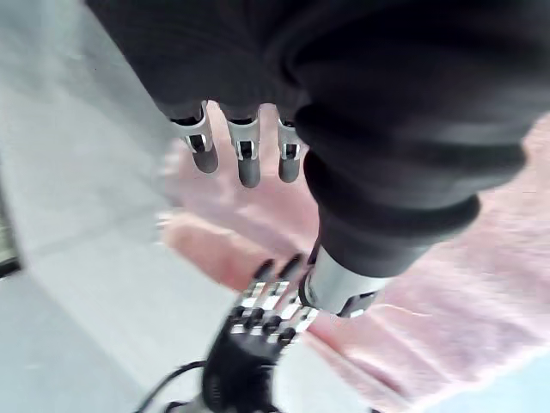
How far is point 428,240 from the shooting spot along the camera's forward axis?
0.104 metres

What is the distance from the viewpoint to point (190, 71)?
0.297 feet

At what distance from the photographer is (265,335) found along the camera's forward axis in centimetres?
26.2

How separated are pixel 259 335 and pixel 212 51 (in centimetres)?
25.4

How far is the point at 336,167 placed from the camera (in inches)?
3.44

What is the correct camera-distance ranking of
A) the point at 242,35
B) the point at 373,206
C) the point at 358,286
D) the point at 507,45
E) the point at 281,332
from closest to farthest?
the point at 507,45 < the point at 242,35 < the point at 373,206 < the point at 358,286 < the point at 281,332

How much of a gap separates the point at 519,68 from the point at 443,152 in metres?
0.022

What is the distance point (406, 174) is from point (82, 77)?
0.605 metres

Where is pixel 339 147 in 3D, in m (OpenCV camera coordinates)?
(0.017, -0.020, 0.076)

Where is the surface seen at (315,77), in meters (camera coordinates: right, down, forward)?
(0.008, -0.032, 0.061)

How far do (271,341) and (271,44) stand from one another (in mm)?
256

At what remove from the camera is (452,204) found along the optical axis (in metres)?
0.092

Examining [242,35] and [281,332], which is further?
[281,332]

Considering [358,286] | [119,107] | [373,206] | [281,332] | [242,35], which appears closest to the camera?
[242,35]

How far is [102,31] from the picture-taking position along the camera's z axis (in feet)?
1.290

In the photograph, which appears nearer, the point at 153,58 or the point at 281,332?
the point at 153,58

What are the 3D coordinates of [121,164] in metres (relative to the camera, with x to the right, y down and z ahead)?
(-0.320, -0.100, 0.520)

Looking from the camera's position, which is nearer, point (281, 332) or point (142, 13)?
point (142, 13)

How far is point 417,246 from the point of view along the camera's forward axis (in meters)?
0.112

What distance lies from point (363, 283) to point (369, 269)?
21 millimetres

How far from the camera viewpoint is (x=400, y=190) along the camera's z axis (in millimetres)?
82

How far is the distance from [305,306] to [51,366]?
2.741 feet

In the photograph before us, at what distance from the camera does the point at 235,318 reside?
10.52 inches
